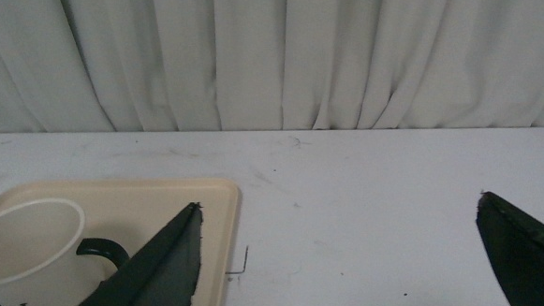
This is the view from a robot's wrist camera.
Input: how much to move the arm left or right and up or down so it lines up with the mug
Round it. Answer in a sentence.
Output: The end effector points straight at the mug after shifting 0.20 metres to the left and 0.18 metres down.
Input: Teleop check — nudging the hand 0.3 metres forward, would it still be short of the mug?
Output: No.
